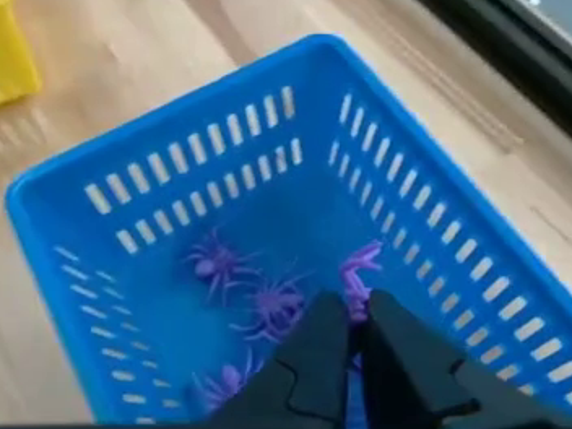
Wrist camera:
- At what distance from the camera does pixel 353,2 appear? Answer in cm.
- ~26.4 cm
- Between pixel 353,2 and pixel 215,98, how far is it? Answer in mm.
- ~133 mm
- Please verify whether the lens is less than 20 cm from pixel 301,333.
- Yes
